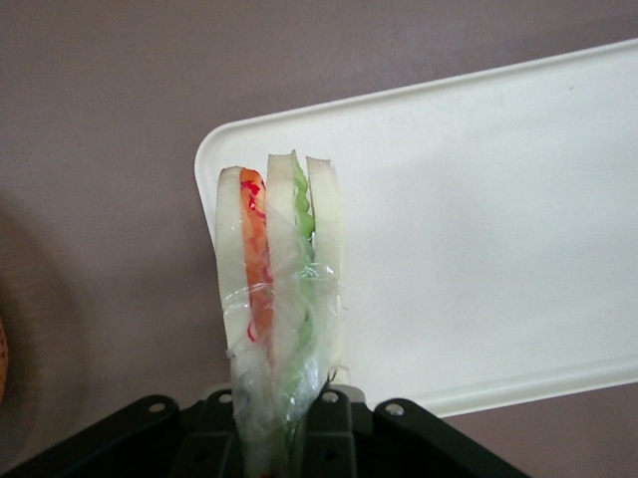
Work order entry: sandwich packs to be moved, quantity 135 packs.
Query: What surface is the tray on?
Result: A plain brownish-grey tabletop
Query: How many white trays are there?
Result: There is one white tray.
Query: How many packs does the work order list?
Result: The work order lists 135 packs.
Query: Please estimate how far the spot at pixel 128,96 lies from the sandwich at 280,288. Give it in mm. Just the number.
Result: 235
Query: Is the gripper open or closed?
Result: Closed around an item
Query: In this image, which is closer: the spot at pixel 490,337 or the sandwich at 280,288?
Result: sandwich at 280,288
